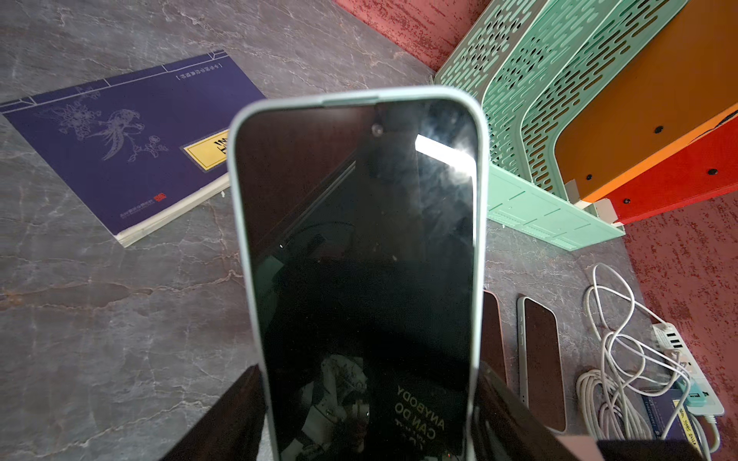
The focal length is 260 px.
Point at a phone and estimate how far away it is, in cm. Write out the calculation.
Pixel: (359, 170)
Endpoints: (244, 276), (482, 272)
Apparent size = sqrt((482 - 244)^2 + (276 - 272)^2) = 238 px
Physical size: about 7.4 cm
Depth = focal length * physical size / apparent size = 260 * 7.4 / 238 = 8.1 cm
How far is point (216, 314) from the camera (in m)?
0.210
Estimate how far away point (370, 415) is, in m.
0.087
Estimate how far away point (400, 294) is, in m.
0.080
